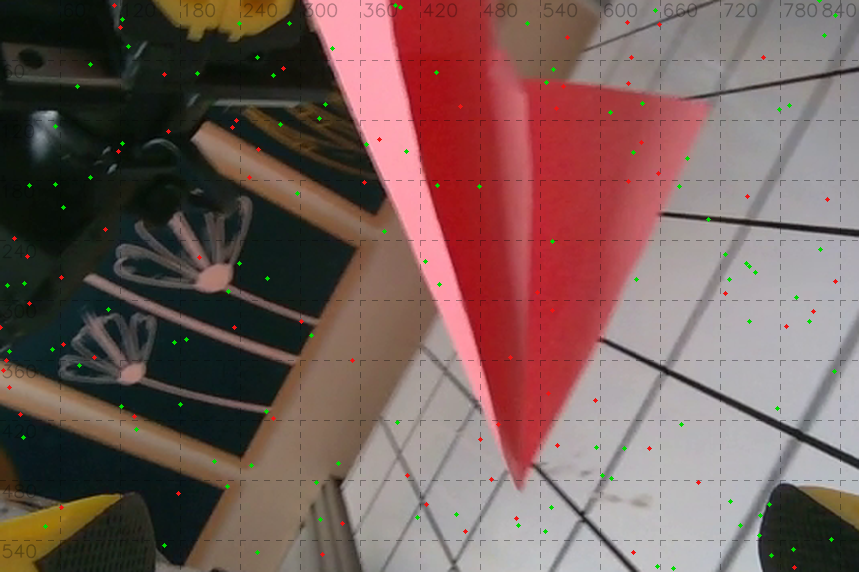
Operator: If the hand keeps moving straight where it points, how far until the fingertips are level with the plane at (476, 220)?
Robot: 22 mm
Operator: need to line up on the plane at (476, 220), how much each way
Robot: Right by 3 mm, up by 39 mm
